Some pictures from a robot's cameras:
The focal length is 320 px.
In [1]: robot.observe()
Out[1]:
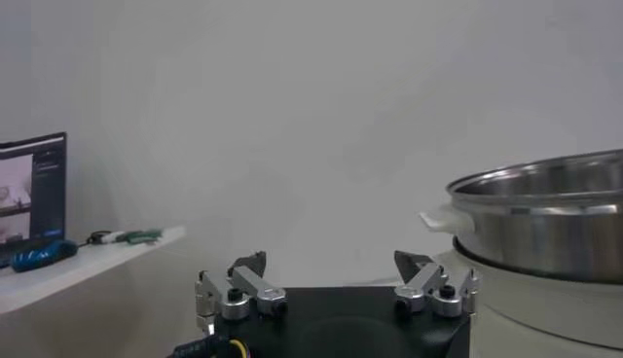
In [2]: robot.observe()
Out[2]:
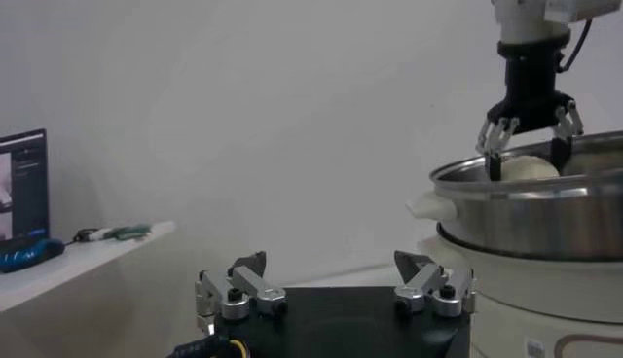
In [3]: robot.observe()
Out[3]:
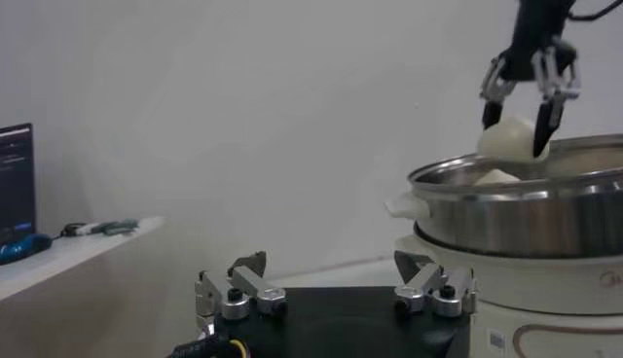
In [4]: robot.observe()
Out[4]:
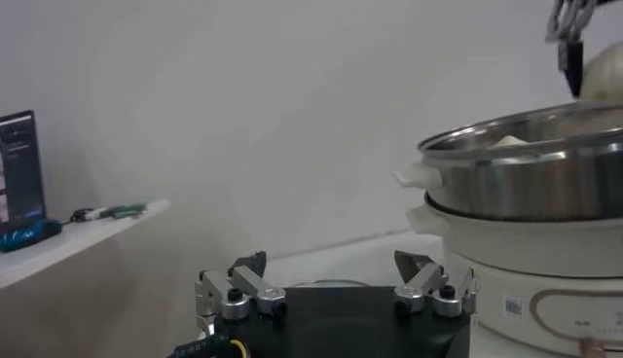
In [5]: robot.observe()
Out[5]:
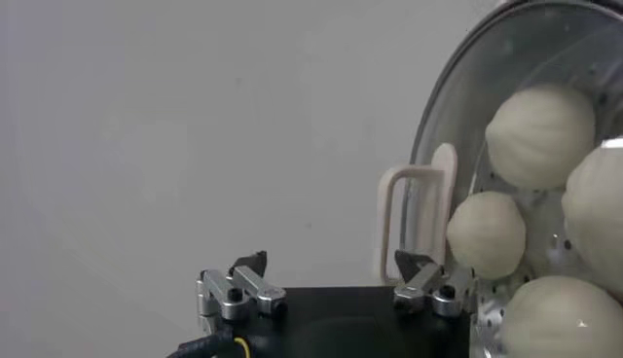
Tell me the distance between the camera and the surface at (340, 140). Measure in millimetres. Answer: 525
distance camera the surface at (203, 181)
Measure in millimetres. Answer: 526
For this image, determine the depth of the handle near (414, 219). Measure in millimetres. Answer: 337
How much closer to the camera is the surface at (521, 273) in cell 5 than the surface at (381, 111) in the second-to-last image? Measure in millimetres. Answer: 430
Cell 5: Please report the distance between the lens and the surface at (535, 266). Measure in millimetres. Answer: 250
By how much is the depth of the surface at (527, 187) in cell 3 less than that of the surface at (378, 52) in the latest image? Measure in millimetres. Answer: 248
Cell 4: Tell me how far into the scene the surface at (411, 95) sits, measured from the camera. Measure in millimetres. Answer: 681
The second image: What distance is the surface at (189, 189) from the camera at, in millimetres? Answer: 753
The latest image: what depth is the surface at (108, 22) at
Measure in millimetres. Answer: 526
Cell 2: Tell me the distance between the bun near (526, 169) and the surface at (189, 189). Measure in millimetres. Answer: 666
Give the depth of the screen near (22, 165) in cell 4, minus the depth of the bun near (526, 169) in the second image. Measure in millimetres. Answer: 256
